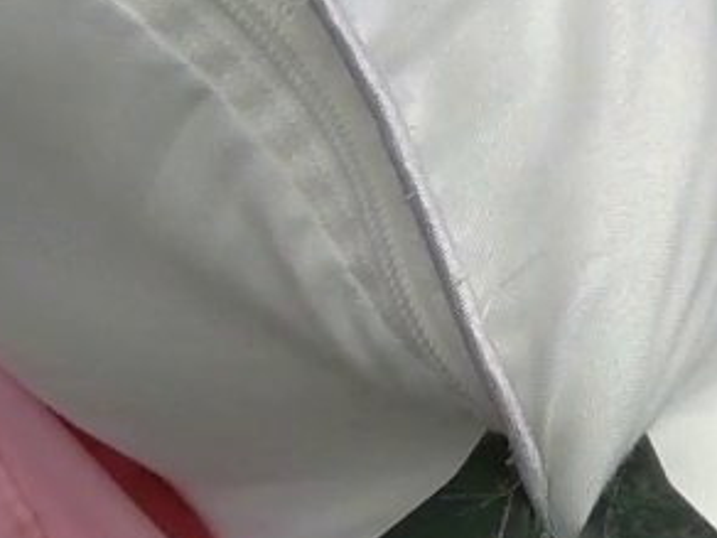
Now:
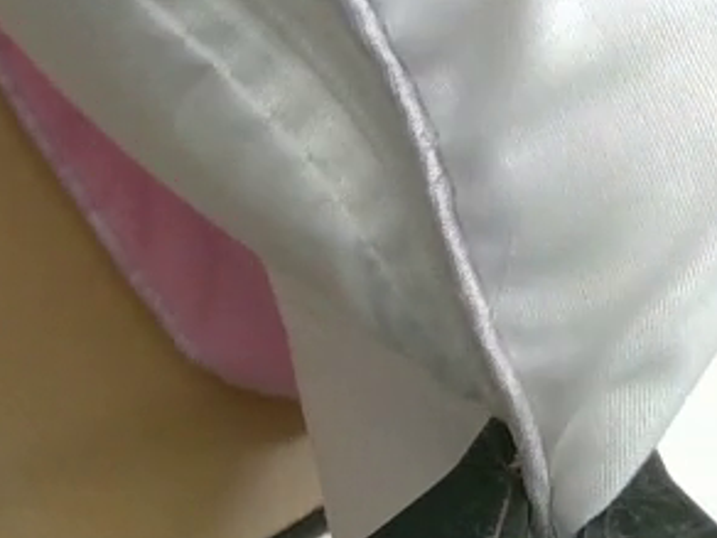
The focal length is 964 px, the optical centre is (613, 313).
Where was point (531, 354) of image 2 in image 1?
moved
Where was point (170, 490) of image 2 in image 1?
out of view
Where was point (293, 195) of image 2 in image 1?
moved
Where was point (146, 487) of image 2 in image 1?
out of view
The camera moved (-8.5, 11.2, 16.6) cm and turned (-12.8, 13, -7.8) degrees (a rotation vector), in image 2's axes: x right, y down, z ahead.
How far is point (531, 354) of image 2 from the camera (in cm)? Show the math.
Same point in image 1: it moved, so can't triangulate
Estimated depth ≈ 11.4 cm
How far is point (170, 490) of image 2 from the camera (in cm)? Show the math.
Same point in image 1: out of view, so can't triangulate
Estimated depth ≈ 31.6 cm
